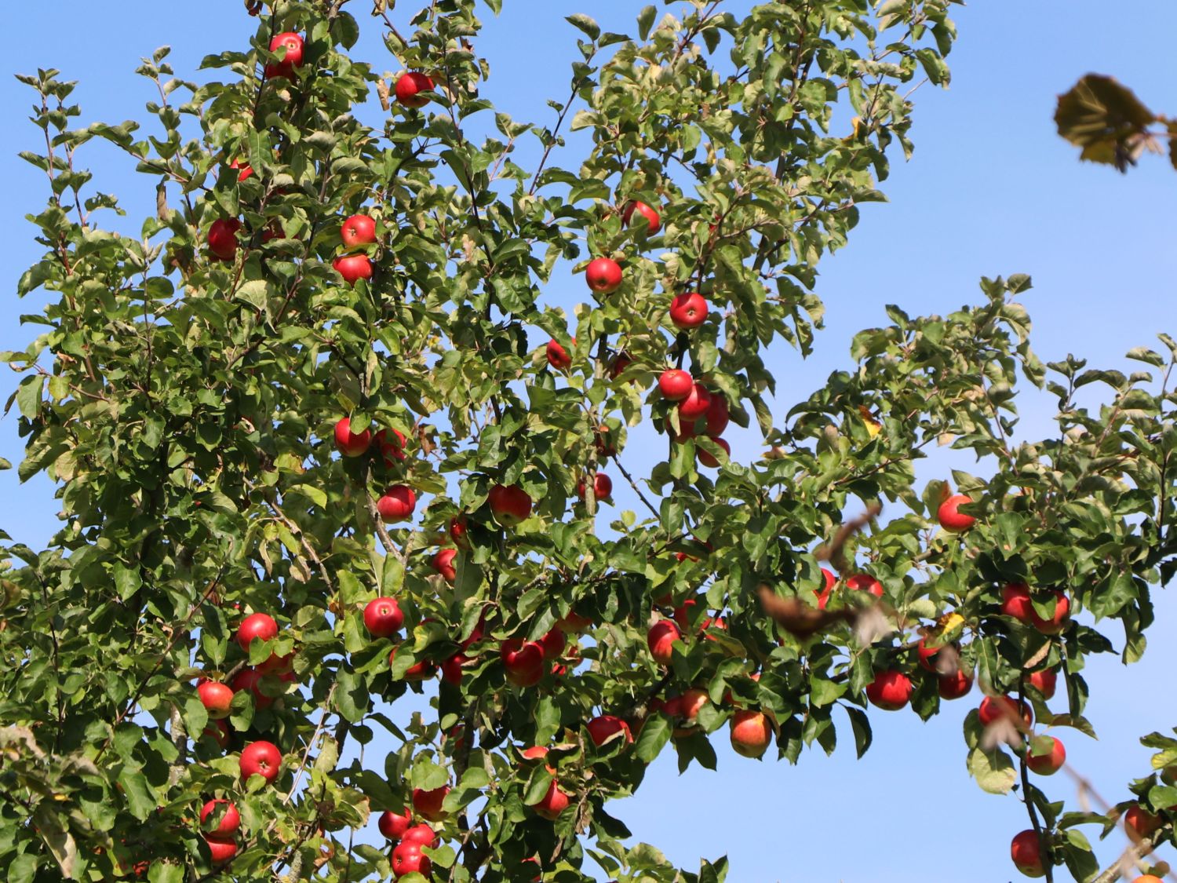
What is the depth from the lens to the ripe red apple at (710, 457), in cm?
636.7
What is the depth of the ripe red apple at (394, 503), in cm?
634.0
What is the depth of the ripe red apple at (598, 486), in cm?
666.4
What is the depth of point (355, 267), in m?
6.242
